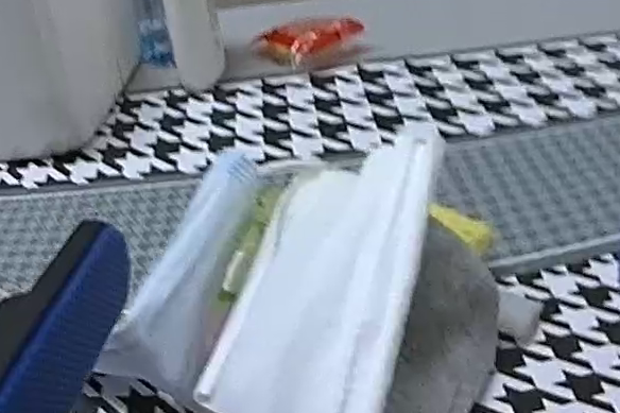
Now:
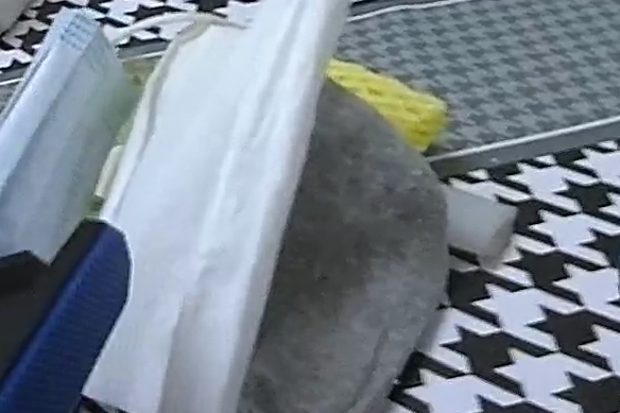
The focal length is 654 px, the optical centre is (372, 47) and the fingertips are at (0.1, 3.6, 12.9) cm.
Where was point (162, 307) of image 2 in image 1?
[318, 360]
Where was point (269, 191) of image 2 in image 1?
[399, 286]
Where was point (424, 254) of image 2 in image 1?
[482, 332]
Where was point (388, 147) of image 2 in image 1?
[465, 258]
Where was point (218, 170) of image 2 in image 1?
[355, 270]
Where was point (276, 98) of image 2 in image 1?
[399, 225]
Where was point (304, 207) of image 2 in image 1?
[415, 297]
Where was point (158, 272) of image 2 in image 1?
[314, 336]
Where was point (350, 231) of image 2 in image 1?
[436, 316]
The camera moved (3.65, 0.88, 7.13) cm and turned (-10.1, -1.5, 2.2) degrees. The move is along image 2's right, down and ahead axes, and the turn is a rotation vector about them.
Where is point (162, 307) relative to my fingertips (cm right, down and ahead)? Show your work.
In image 1: (318, 360)
Lens distortion: too large to triangulate
Depth by eye ≈ 12.6 cm
Right of the camera ≈ -4.5 cm
Down from the camera ≈ 5.5 cm
From the fingertips = (right, down, depth) - fingertips = (-4.5, 5.5, 12.6) - (0.1, 3.6, 12.9) = (-4.6, 1.9, -0.3) cm
Would the fingertips close on that exact spot? maybe
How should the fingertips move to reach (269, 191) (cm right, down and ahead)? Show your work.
In image 1: (399, 286)
Lens distortion: small
Without the rotation = (399, 286) rotated by (10.1, 1.5, -2.2) degrees = (421, 161)
Shift in x = 421 - 269 = 152 px
Pixels from centre = 421 - 372 = 49 px
Depth = (focal length · move right - pixels from centre · move ahead) / shift = (654 · 3.65 - 49 · 7.13) / 152 = (2387.1 - 349.37) / 152 = 2037.73 / 152 = 13.4 cm
Right of the camera = (x - centre x) · depth / focal length = (269 - 372) · 13.4 / 654 = -2.1 cm
Down from the camera = (y - centre y) · depth / focal length = (191 - 47) · 13.4 / 654 = 3.0 cm
From the fingertips = (right, down, depth) - fingertips = (-2.1, 3.0, 13.4) - (0.1, 3.6, 12.9) = (-2.2, -0.6, 0.5) cm
Would the fingertips close on that exact spot? maybe
